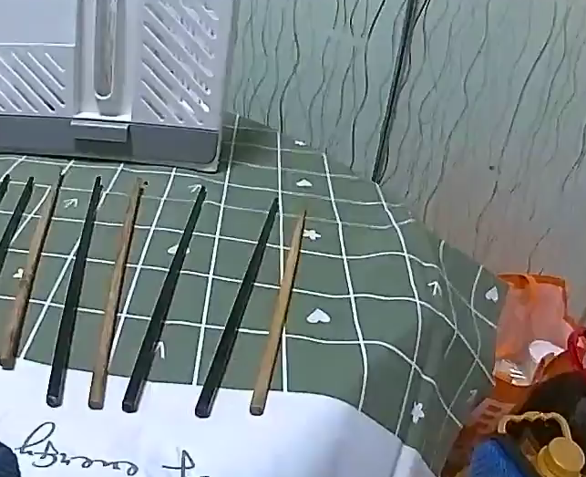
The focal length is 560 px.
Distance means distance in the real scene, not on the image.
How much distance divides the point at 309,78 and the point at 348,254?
47.3 centimetres

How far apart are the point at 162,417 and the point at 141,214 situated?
202 mm

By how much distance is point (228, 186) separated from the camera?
19.20 inches

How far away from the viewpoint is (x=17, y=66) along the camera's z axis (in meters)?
0.445

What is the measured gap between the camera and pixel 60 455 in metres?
0.225

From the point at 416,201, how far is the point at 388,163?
0.076m

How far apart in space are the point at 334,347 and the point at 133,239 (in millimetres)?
164

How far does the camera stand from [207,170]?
1.661ft

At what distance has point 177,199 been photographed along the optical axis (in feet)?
1.481

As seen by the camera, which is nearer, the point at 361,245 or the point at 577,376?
the point at 361,245

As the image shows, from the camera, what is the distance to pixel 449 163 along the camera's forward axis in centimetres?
83.1

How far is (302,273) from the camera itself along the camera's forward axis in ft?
1.292

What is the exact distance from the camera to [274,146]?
595mm

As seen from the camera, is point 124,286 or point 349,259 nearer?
point 124,286

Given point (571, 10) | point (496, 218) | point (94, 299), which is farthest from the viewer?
point (496, 218)

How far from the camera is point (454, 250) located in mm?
471

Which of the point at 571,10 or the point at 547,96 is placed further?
the point at 547,96

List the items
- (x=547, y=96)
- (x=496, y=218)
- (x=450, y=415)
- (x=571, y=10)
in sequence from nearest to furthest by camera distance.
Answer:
(x=450, y=415), (x=571, y=10), (x=547, y=96), (x=496, y=218)

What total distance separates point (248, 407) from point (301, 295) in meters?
0.109

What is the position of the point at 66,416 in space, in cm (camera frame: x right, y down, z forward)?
(-11.0, 8.6, 24.8)

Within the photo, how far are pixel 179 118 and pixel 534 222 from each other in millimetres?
615

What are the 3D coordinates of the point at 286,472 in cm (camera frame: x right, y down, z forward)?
(-0.2, 11.1, 25.2)

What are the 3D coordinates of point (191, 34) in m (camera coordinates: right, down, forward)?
(-0.081, -0.172, 0.442)
